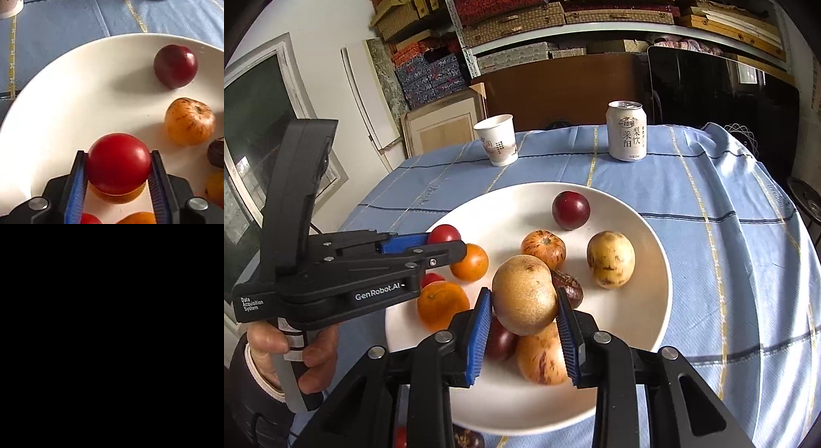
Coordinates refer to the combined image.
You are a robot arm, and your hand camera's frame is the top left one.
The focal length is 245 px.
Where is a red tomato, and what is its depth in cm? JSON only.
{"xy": [119, 163], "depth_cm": 10.4}
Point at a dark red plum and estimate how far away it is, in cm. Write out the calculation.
Pixel: (175, 66)
Edges: (163, 47), (187, 84)
Apparent span = sqrt((187 - 163)^2 + (84 - 47)^2) = 44 px
Real span ≈ 3.9 cm
Distance from the camera = focal length * real span / apparent span = 245 * 3.9 / 44 = 21.7 cm
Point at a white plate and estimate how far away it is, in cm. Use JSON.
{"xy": [57, 115], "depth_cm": 18.2}
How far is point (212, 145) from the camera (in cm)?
16.4
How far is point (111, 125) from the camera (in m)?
0.196
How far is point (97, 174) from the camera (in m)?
0.106
